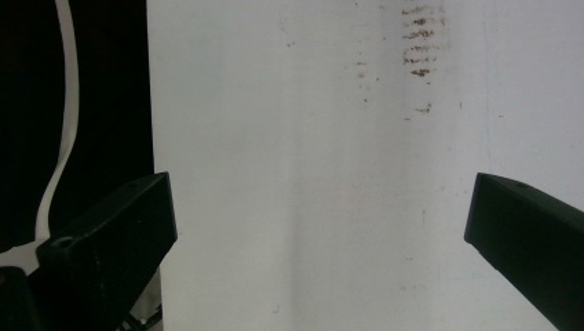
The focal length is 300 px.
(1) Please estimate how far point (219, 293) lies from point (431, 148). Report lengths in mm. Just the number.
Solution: 229
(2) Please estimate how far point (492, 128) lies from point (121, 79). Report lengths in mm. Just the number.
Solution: 352
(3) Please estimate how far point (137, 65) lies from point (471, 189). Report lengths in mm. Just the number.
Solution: 338
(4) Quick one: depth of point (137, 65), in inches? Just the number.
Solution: 11.5
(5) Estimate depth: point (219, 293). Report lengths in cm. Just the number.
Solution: 26.3
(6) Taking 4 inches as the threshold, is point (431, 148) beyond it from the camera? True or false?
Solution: true
